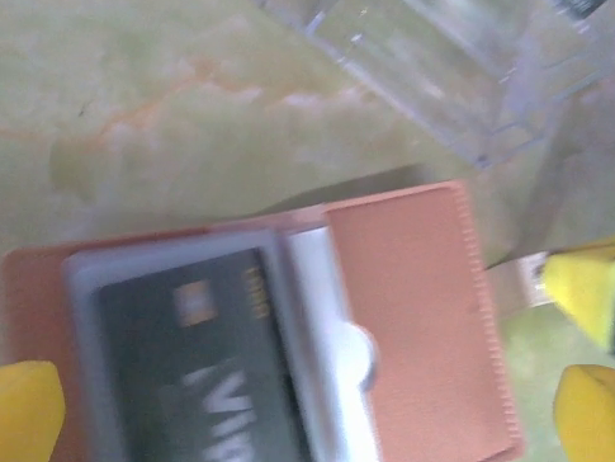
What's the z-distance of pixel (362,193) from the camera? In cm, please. about 19.2 cm
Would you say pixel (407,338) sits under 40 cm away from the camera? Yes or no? yes
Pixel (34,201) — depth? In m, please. about 0.141 m
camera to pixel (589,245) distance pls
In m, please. about 0.205 m
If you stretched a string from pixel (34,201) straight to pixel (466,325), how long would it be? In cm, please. about 15.1 cm
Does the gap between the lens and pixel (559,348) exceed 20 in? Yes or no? no
